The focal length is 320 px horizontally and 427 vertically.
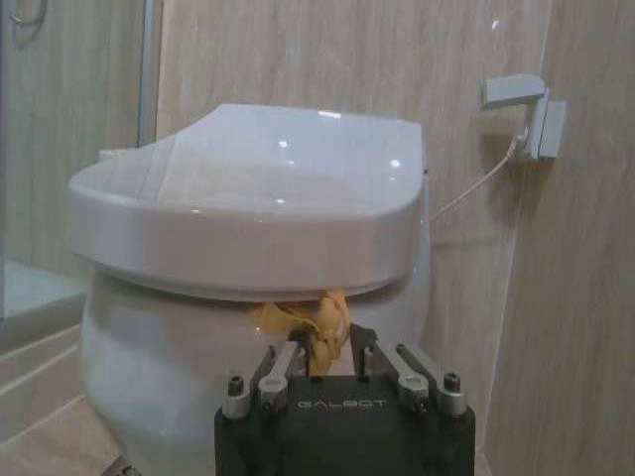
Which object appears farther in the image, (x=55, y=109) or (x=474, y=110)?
(x=55, y=109)

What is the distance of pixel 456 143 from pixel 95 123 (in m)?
1.074

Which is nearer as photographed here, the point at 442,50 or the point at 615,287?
the point at 615,287

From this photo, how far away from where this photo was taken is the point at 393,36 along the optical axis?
0.819 metres

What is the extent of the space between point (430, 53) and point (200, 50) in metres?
0.631

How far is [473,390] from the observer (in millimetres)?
750

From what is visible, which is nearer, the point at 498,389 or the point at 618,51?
the point at 618,51

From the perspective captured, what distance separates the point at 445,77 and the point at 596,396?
24.04 inches

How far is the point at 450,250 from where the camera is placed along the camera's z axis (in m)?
0.783

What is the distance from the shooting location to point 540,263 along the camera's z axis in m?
0.587

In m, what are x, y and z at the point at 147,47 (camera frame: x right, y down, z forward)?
(-0.516, -0.437, 0.938)

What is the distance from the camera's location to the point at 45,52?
103.0cm

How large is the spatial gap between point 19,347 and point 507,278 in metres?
1.072

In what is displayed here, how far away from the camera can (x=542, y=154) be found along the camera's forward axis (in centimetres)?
63.3

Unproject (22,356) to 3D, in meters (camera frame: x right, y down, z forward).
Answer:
(-0.602, 0.170, 0.635)

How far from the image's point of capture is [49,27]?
1.025 meters

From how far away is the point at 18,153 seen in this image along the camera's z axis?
3.471 feet
